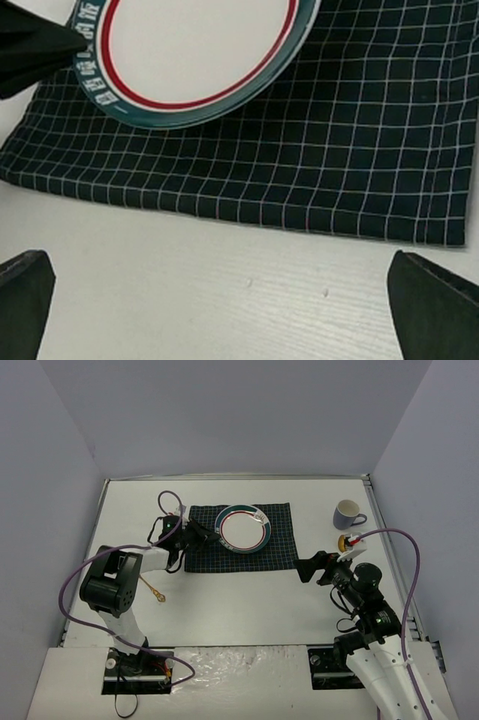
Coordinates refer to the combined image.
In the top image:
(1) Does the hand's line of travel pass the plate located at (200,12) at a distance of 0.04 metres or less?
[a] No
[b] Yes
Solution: [a]
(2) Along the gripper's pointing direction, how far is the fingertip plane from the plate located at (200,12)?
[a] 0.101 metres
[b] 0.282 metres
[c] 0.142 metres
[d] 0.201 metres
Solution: [b]
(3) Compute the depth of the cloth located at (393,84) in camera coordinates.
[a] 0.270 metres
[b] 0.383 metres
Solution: [b]
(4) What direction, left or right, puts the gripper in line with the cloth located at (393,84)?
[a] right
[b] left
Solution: [a]
